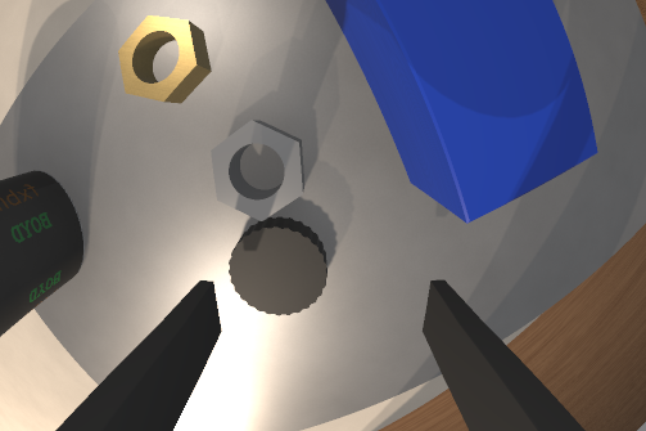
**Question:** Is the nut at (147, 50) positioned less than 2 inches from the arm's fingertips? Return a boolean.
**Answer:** False

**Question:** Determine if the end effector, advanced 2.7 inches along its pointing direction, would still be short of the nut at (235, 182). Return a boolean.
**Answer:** False

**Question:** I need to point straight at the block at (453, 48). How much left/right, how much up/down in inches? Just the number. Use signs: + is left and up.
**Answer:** (-1.2, 3.0)

